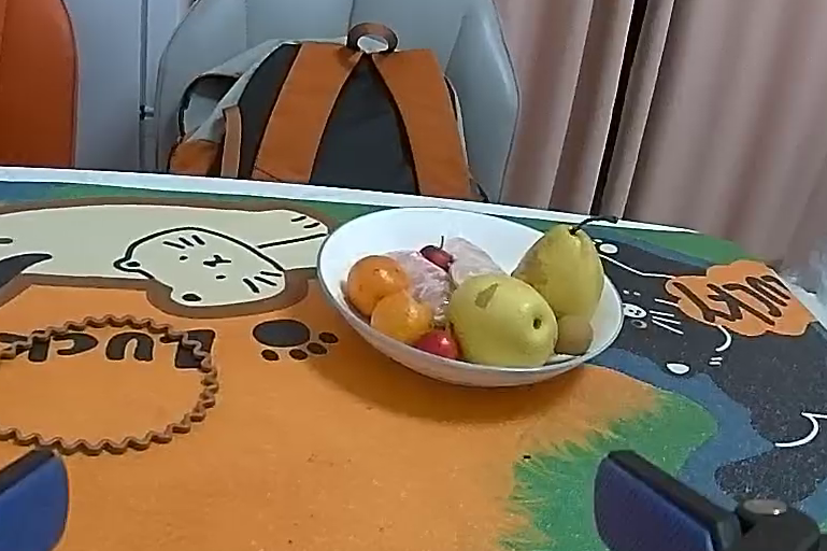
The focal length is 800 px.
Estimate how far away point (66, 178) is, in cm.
69.5
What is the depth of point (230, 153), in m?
0.92
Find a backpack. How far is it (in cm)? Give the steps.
Pixel: (345, 114)
Endpoints: (186, 90), (459, 115)
Size in the image = √((459 - 186)² + (115 - 90)²) = 274 px
Real size ≈ 34.6 cm
Distance from the camera = focal length · real size / size in the image = 800 · 34.6 / 274 = 101.0 cm
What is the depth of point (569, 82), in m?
1.75
